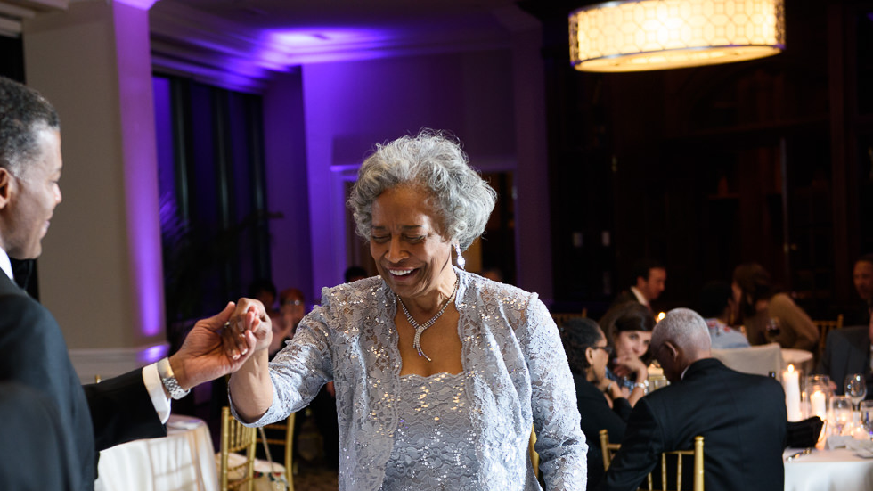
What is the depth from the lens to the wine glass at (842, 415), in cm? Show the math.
Edge pixels: (841, 395), (840, 434)
Real size across the view ≈ 17.4 cm
Size in pixels = √((841 - 840)² + (434 - 395)²) = 39 px
Focal length ≈ 1030 px
Depth = focal length × real size / size in pixels = 1030 × 17.4 / 39 = 459.5 cm
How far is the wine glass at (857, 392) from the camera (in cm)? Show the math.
Edge pixels: (854, 373), (857, 410)
Real size across the view ≈ 16.9 cm
Size in pixels = √((857 - 854)² + (410 - 373)²) = 37 px
Depth = focal length × real size / size in pixels = 1030 × 16.9 / 37 = 470.5 cm
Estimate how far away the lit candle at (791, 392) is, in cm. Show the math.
Edge pixels: (790, 364), (793, 421)
Real size across the view ≈ 26.9 cm
Size in pixels = √((793 - 790)² + (421 - 364)²) = 57 px
Depth = focal length × real size / size in pixels = 1030 × 26.9 / 57 = 486.1 cm
